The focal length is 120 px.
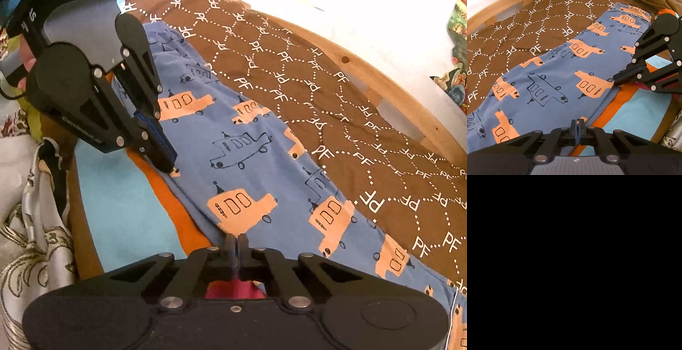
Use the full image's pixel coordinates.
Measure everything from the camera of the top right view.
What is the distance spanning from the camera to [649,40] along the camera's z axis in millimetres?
146

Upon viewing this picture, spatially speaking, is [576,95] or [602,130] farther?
[576,95]

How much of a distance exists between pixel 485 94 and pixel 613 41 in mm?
332

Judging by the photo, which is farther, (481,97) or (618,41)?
(618,41)

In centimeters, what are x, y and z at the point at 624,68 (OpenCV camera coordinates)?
(9.6, -3.7, 21.9)

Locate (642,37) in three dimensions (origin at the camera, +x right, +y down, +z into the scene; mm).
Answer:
(103, -78, 156)

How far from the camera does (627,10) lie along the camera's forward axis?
1.040 feet

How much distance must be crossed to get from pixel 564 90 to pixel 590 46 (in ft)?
0.446

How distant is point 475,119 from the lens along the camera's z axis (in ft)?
0.590

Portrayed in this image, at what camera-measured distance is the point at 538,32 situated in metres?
0.308

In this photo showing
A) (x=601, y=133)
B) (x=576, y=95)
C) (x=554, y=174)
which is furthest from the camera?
(x=576, y=95)

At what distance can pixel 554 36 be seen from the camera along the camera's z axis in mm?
301

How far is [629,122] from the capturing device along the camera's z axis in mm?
142

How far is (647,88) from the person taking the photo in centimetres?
17.8

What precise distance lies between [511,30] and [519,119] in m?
0.323

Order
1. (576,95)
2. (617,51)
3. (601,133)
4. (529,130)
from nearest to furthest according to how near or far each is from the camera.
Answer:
(601,133) < (529,130) < (576,95) < (617,51)

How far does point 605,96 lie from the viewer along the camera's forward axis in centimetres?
18.8

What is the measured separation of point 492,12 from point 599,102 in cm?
51.0

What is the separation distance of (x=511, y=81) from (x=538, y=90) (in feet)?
0.228

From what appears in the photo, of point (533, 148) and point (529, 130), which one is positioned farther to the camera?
point (529, 130)

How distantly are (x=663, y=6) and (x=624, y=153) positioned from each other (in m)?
0.440

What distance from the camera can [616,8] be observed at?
13.06 inches

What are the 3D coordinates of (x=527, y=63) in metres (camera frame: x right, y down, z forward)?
(-0.102, -0.053, 0.253)
